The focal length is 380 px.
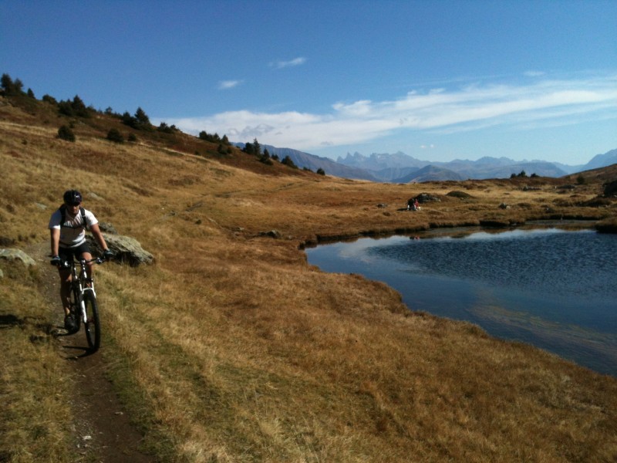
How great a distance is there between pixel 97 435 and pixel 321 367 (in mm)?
8555

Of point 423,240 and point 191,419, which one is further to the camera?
point 423,240

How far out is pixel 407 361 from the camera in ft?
53.6

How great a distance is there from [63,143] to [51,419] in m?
83.7

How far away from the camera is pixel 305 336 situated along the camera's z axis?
57.6ft

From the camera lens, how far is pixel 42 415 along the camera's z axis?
7.62 metres

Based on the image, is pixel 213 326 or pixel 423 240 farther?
pixel 423 240

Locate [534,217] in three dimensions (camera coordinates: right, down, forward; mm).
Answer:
(43977, -2622, 73062)

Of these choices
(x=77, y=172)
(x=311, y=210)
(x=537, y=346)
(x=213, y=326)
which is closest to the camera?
(x=213, y=326)

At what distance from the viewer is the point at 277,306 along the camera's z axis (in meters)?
21.5

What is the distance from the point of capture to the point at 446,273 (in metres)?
38.3

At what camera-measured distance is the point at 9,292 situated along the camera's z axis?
43.1 ft

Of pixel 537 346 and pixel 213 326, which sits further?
pixel 537 346

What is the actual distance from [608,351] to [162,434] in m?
23.7

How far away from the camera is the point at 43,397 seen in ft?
27.0

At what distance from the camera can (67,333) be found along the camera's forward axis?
11.4m

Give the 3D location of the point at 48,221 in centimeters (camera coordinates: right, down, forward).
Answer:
(-1994, -80, 2881)

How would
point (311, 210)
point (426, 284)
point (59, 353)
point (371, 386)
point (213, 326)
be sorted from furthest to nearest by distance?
point (311, 210), point (426, 284), point (213, 326), point (371, 386), point (59, 353)

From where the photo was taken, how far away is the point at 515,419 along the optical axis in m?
13.4

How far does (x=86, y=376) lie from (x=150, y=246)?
22.7 m

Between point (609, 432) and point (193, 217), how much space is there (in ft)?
152

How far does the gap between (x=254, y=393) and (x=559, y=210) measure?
84761 millimetres

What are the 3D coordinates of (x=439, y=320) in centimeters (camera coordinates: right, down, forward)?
(820, 555, 2344)
